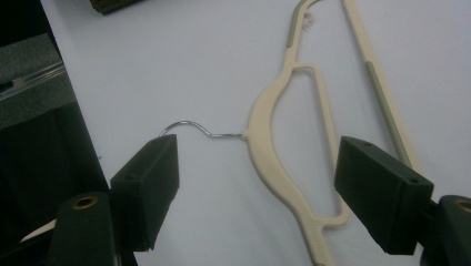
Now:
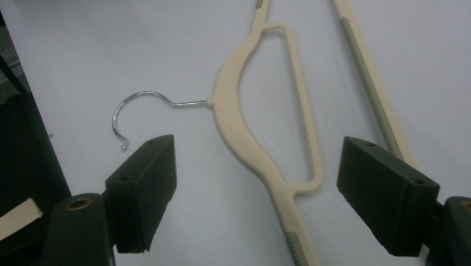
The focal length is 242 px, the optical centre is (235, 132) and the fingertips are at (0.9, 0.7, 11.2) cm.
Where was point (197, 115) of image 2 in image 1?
[232, 147]
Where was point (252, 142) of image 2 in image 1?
[284, 176]
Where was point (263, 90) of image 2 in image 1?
[294, 126]
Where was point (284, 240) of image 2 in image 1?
out of view
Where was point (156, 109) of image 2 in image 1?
[194, 138]
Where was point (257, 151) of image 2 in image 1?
[288, 185]
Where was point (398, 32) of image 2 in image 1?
[419, 78]
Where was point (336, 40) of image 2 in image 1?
[360, 82]
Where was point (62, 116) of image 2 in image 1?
[110, 140]
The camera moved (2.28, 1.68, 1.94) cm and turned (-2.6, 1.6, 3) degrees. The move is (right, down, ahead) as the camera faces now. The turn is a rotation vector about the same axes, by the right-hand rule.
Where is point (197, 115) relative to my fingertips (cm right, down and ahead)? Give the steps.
Same point in image 1: (232, 147)
Lens distortion: small
Without the rotation = (232, 147) rotated by (2.6, -1.6, -3) degrees = (226, 136)
Parallax in x = 226 - 197 = 29 px
Pixels from centre = 226 - 235 = -9 px
Depth = (focal length * move right - pixels from centre * move ahead) / parallax = (242 * 2.28 - (-9) * 1.94) / 29 = (551.76 - (-17.46)) / 29 = 569.22 / 29 = 19.6 cm
Right of the camera = (x - centre x) * depth / focal length = (197 - 235) * 19.6 / 242 = -3.1 cm
Down from the camera = (y - centre y) * depth / focal length = (115 - 132) * 19.6 / 242 = -1.4 cm
Offset = (right, down, depth) - fingertips = (-3.1, -1.4, 19.6) - (0.9, 0.7, 11.2) = (-4.0, -2.1, 8.4) cm
Between the fingers? no
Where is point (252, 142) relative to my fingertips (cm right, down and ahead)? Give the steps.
Same point in image 1: (284, 176)
Lens distortion: small
Without the rotation = (284, 176) rotated by (2.6, -1.6, -3) degrees = (279, 162)
Parallax in x = 279 - 252 = 27 px
Pixels from centre = 279 - 235 = 44 px
Depth = (focal length * move right - pixels from centre * move ahead) / parallax = (242 * 2.28 - 44 * 1.94) / 27 = (551.76 - 85.36) / 27 = 466.4 / 27 = 17.3 cm
Right of the camera = (x - centre x) * depth / focal length = (252 - 235) * 17.3 / 242 = 1.2 cm
Down from the camera = (y - centre y) * depth / focal length = (142 - 132) * 17.3 / 242 = 0.7 cm
Offset = (right, down, depth) - fingertips = (1.2, 0.7, 17.3) - (0.9, 0.7, 11.2) = (0.3, 0.0, 6.1) cm
Between the fingers? no
